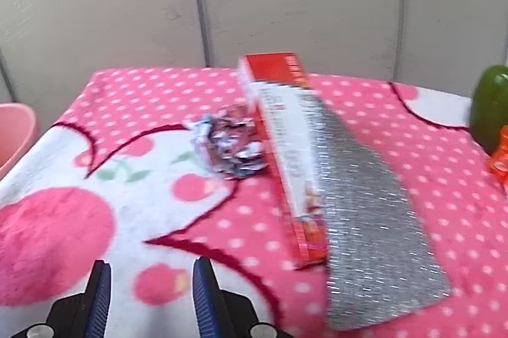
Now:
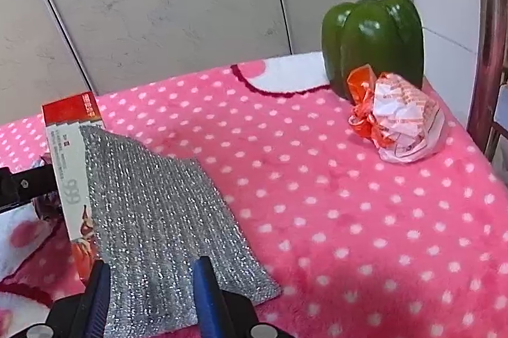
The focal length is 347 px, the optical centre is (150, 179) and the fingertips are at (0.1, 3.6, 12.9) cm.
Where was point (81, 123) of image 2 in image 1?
[295, 89]
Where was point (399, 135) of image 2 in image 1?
out of view
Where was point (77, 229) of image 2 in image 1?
[301, 205]
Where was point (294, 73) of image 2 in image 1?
[440, 108]
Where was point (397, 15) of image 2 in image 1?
out of view
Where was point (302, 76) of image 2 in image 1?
[447, 113]
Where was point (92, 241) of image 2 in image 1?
[318, 221]
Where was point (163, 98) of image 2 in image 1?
[327, 91]
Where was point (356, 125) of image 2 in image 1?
[501, 170]
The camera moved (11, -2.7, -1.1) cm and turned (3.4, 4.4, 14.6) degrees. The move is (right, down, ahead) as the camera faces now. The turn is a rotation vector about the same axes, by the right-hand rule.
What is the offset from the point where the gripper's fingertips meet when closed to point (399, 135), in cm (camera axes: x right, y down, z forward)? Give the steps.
Match in image 1: out of view, so can't triangulate
Depth by eye ~ 16.2 cm
Right of the camera ~ 14.5 cm
Down from the camera ~ -2.6 cm
Offset = (right, down, depth) - fingertips = (14.5, -2.6, 16.2) - (0.1, 3.6, 12.9) = (14.4, -6.2, 3.3) cm
Between the fingers? no
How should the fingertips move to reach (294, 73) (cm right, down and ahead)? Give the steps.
Match in image 1: (440, 108)
Lens distortion: too large to triangulate
Depth by eye ~ 27.9 cm
Right of the camera ~ 12.8 cm
Down from the camera ~ -9.5 cm
Offset = (right, down, depth) - fingertips = (12.8, -9.5, 27.9) - (0.1, 3.6, 12.9) = (12.7, -13.1, 15.0) cm
Between the fingers? no
